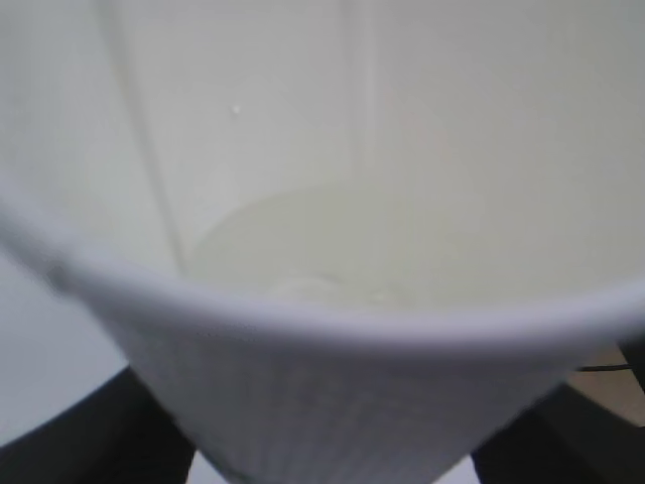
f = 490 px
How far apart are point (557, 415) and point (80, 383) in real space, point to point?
12.0 inches
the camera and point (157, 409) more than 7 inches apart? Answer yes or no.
No
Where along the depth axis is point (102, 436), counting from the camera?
2.9 inches
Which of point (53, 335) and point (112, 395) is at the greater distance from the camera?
Point (53, 335)
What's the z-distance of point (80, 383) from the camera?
12.2 inches
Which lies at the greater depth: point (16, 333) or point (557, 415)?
Point (16, 333)
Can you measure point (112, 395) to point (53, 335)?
11.5 inches
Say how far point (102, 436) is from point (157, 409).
0.5 inches
